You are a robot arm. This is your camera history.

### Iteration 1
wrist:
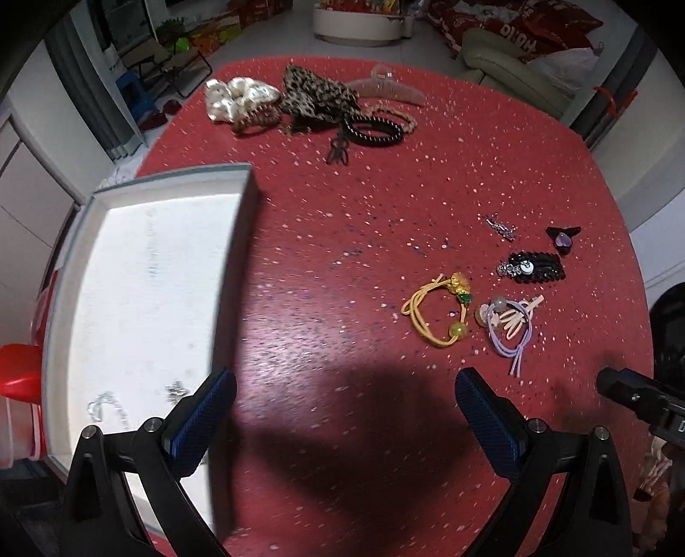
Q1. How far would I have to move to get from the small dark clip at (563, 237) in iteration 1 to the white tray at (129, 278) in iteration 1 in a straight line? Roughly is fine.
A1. The Euclidean distance from the small dark clip at (563, 237) in iteration 1 to the white tray at (129, 278) in iteration 1 measures 424 mm.

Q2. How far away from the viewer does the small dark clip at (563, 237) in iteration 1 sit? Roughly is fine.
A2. The range from the camera to the small dark clip at (563, 237) in iteration 1 is 202 mm.


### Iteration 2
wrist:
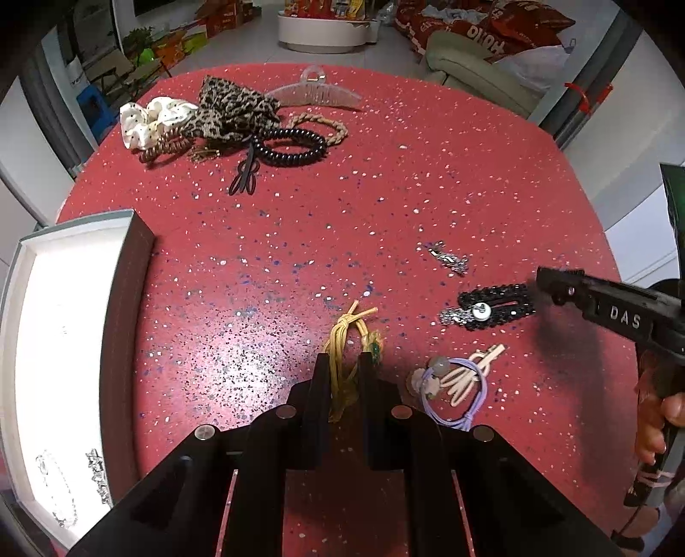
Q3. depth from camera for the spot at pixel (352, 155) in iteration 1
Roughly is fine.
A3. In camera coordinates, the spot at pixel (352, 155) in iteration 1 has a depth of 234 mm.

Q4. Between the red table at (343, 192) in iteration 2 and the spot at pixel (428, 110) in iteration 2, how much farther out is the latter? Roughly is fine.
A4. Measured from the camera, the spot at pixel (428, 110) in iteration 2 sits behind the red table at (343, 192) in iteration 2 by 77 mm.

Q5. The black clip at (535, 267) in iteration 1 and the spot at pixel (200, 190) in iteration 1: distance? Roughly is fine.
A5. The distance of the black clip at (535, 267) in iteration 1 from the spot at pixel (200, 190) in iteration 1 is about 315 mm.

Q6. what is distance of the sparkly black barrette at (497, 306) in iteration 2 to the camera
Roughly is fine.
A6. The distance between the lens and the sparkly black barrette at (497, 306) in iteration 2 is 179 mm.

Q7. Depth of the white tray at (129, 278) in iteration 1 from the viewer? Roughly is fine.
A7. Relative to the camera, the white tray at (129, 278) in iteration 1 sits at a depth of 178 mm.

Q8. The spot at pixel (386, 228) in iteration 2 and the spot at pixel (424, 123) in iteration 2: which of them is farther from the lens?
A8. Of the spot at pixel (386, 228) in iteration 2 and the spot at pixel (424, 123) in iteration 2, the more distant from the viewpoint is the spot at pixel (424, 123) in iteration 2.

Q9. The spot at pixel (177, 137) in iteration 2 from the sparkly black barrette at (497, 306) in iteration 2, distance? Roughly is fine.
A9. distance from the spot at pixel (177, 137) in iteration 2 to the sparkly black barrette at (497, 306) in iteration 2 is roughly 330 mm

